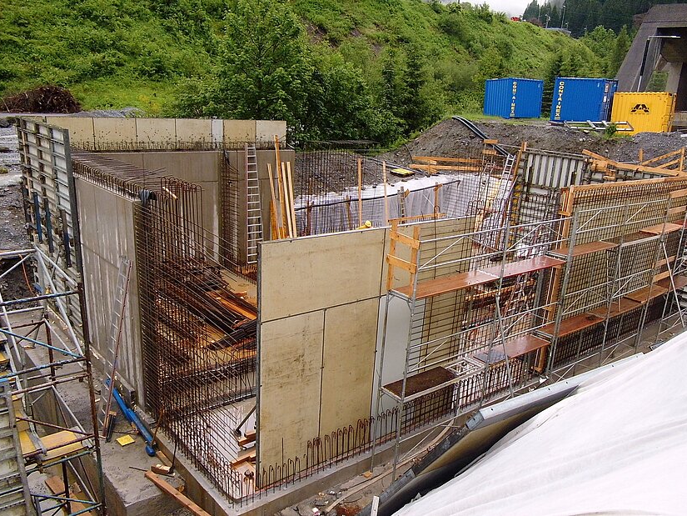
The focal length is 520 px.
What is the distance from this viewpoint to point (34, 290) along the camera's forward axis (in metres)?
12.7

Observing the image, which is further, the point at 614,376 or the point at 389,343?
the point at 389,343

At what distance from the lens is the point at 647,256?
1219 cm

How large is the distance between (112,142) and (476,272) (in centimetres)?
1094

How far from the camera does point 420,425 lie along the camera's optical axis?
9104mm

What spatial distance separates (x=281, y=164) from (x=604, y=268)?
750cm

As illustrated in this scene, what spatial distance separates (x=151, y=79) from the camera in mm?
33692

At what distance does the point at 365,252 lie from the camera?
299 inches

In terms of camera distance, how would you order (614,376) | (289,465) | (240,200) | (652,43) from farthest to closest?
(652,43)
(240,200)
(289,465)
(614,376)

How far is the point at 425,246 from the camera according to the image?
8198 mm

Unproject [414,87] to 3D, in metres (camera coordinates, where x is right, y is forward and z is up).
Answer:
(4.23, 31.27, 10.14)

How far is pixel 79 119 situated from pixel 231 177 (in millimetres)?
4123

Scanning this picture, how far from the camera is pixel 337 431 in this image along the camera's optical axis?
8.01 m

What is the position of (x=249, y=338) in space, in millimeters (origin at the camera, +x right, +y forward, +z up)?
(-1910, 10685, -1624)

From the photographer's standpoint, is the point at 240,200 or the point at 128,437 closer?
the point at 128,437

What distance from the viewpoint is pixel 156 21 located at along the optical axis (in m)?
38.6

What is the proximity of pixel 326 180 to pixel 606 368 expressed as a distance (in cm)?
1353

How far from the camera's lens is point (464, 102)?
1516 inches

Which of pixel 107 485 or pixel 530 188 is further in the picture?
pixel 530 188

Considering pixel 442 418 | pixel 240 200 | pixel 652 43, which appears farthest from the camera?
pixel 652 43

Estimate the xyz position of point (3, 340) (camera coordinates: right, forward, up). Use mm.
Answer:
(-4917, 7650, -1193)

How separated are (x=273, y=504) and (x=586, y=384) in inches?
175

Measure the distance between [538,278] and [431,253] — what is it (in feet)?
10.2
